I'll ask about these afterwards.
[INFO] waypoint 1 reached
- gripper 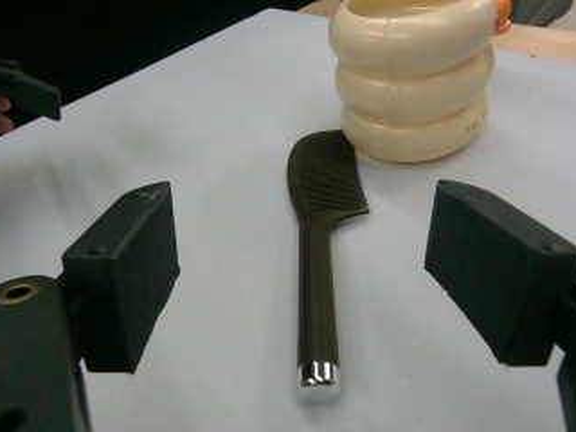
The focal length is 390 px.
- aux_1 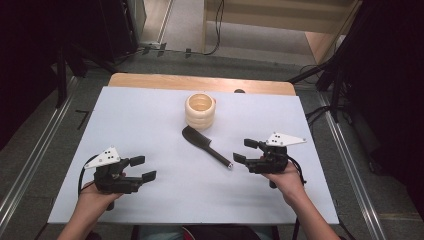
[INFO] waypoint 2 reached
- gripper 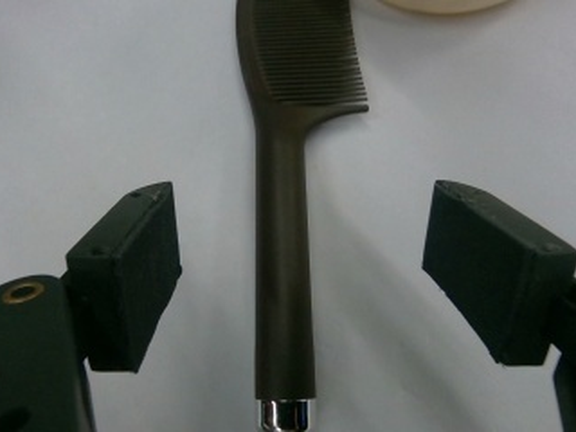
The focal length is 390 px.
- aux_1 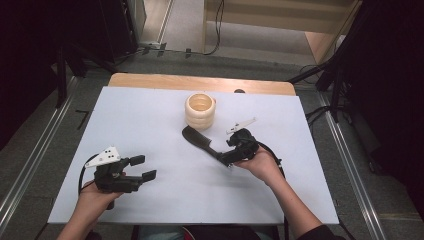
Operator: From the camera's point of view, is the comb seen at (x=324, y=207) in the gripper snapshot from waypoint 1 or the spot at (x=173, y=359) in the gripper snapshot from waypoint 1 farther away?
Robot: comb seen at (x=324, y=207) in the gripper snapshot from waypoint 1
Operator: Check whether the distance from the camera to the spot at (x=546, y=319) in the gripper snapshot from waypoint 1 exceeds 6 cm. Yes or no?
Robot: yes
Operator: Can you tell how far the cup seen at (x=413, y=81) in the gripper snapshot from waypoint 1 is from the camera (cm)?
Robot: 23.5
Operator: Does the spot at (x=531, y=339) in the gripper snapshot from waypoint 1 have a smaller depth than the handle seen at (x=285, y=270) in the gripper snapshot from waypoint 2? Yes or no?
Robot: yes
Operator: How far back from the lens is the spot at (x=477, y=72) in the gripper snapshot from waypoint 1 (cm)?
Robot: 24.0
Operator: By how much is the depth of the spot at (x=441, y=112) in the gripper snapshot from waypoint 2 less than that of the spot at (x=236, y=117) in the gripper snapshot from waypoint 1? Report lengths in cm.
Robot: 22.3
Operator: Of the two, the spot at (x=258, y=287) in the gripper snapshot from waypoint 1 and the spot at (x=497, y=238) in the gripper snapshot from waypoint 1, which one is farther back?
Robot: spot at (x=258, y=287) in the gripper snapshot from waypoint 1
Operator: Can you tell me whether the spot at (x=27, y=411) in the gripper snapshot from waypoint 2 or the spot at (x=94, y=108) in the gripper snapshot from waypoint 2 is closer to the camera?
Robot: spot at (x=27, y=411) in the gripper snapshot from waypoint 2
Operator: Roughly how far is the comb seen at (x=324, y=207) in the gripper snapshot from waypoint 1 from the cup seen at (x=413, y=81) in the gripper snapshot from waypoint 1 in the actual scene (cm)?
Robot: 9.2
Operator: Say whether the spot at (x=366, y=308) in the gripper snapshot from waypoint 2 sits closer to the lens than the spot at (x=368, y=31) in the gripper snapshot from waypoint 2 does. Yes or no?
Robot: yes
